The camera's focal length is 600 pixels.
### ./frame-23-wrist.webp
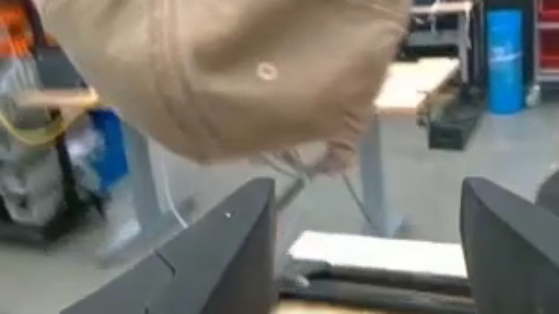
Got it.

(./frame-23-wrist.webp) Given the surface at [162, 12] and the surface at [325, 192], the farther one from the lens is the surface at [325, 192].
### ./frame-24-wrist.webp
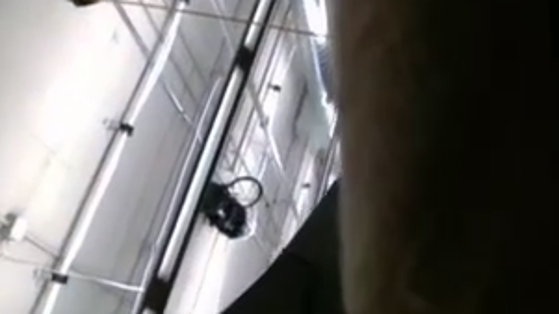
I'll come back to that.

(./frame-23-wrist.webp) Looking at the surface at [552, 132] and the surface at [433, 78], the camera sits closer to the surface at [433, 78].
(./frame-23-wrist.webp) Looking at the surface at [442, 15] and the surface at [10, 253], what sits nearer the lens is the surface at [10, 253].
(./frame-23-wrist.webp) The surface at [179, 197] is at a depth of 3.55 m.
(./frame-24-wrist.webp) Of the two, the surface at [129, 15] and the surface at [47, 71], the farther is the surface at [129, 15].
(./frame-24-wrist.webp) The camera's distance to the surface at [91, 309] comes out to 3.78 m.
